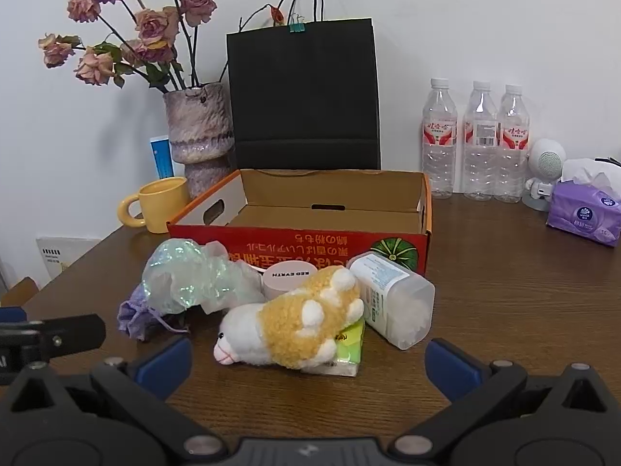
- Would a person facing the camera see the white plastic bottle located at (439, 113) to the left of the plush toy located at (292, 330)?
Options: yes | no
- yes
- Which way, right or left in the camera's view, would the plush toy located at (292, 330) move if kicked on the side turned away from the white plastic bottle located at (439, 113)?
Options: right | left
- right
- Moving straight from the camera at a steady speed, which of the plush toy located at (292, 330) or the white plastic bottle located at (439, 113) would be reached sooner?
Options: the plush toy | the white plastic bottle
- the plush toy
